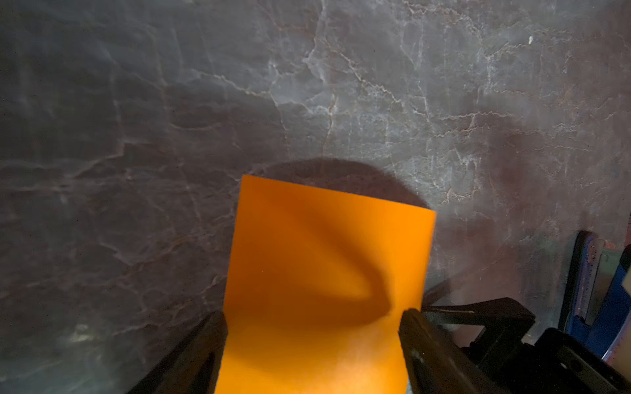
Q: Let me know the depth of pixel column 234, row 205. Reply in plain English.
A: Looking through the camera, pixel column 234, row 205 is about 9.7 cm away.
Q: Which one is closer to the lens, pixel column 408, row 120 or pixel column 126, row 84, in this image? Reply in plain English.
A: Of the two, pixel column 408, row 120 and pixel column 126, row 84, the one nearest the camera is pixel column 126, row 84.
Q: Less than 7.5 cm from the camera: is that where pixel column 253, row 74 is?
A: Nope.
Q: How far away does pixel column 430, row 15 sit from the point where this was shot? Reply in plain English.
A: Looking through the camera, pixel column 430, row 15 is about 13.9 cm away.
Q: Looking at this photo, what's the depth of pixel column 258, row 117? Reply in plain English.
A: Pixel column 258, row 117 has a depth from the camera of 9.8 cm.
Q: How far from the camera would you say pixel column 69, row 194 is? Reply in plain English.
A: The z-distance from the camera to pixel column 69, row 194 is 7.3 cm.
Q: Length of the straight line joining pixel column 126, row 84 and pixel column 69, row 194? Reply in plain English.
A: The Euclidean distance from pixel column 126, row 84 to pixel column 69, row 194 measures 3.9 cm.
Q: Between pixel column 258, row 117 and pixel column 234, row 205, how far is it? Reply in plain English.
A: A string stretched from pixel column 234, row 205 to pixel column 258, row 117 would measure 3.8 cm.
